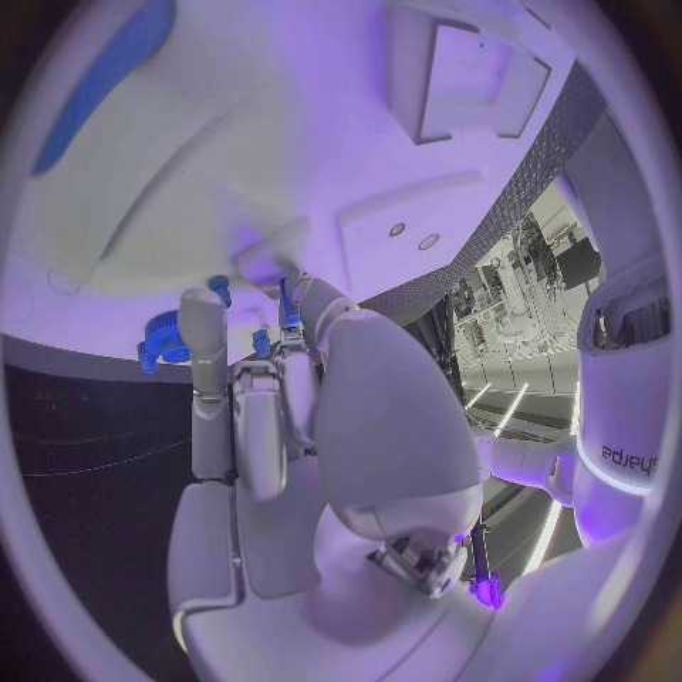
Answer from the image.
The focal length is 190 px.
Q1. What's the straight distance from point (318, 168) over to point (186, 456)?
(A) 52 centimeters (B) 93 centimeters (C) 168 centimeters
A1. B

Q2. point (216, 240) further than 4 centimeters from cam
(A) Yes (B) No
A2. A

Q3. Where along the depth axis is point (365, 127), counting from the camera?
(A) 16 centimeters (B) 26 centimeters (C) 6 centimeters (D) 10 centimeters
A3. C

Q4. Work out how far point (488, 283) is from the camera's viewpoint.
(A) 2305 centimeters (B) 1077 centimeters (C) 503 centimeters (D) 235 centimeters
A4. D

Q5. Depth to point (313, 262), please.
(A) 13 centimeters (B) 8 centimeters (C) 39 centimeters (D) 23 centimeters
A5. A

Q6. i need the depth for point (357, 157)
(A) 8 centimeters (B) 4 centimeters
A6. A

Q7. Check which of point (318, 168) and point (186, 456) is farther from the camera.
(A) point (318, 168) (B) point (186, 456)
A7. B

